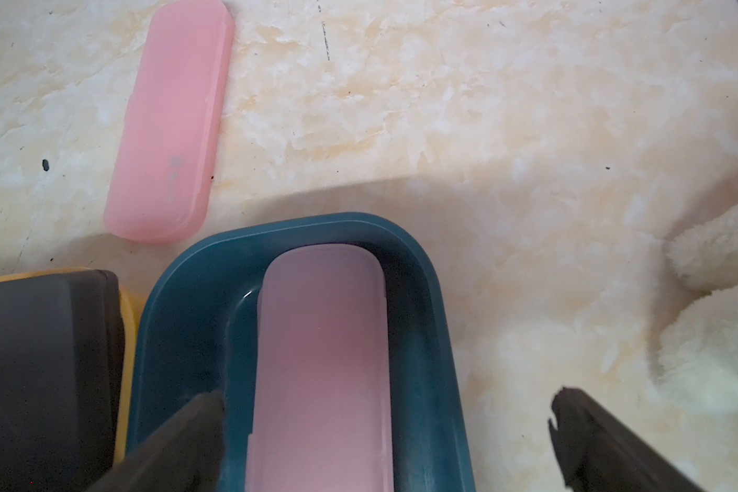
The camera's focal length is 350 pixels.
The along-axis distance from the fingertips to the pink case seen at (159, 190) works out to 19.8 cm.
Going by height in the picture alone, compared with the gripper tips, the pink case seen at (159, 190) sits higher.
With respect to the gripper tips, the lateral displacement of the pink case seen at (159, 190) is 18.5 cm to the left.
